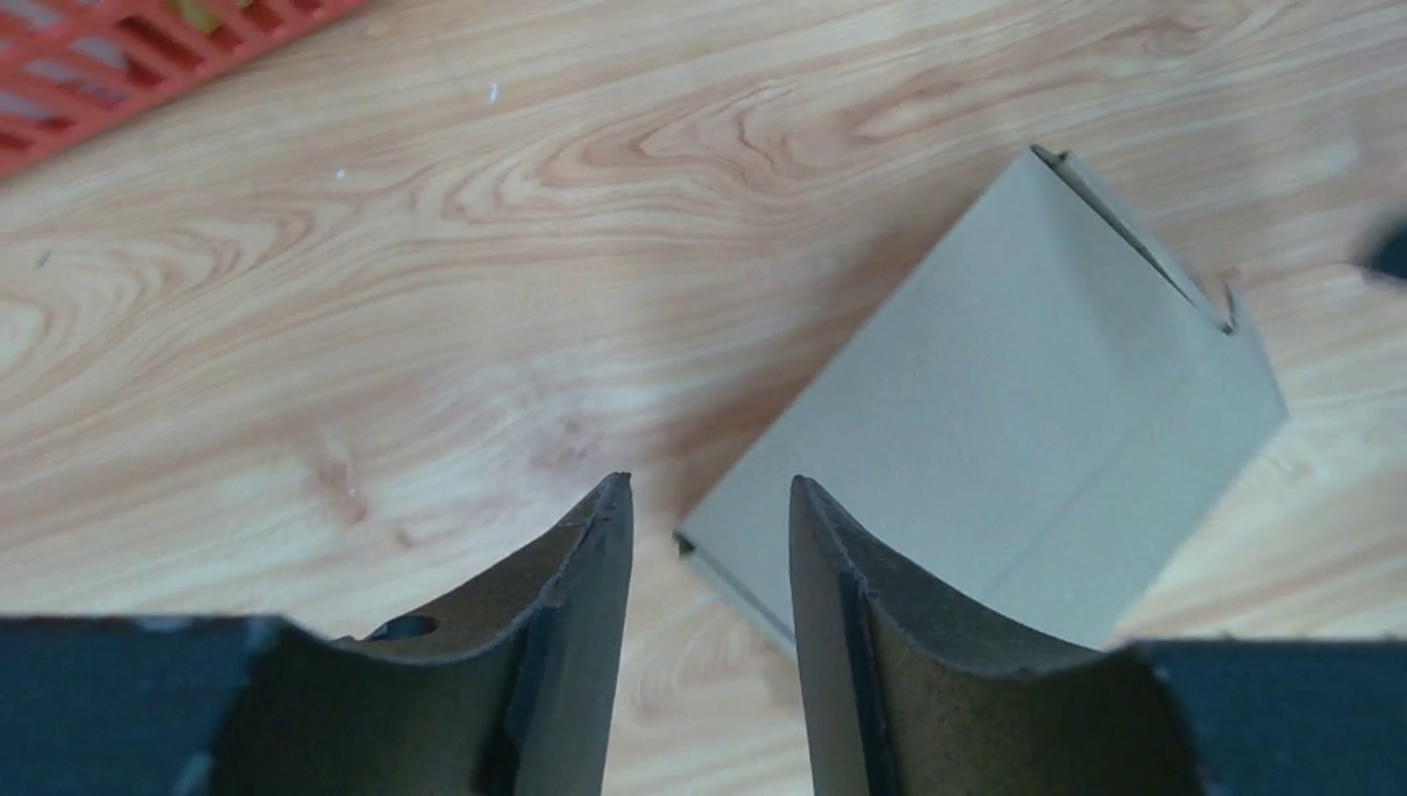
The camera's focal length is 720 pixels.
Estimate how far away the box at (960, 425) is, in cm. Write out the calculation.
Real span: about 13.1 cm
Edges: (858, 332), (1142, 591)
Span in pixels = sqrt((1142 - 858)^2 + (591 - 332)^2) = 384 px
Depth = focal length * real span / span in pixels = 720 * 13.1 / 384 = 24.6 cm
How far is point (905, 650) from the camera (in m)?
0.064
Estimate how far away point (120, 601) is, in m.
0.269
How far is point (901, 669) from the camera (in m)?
0.062
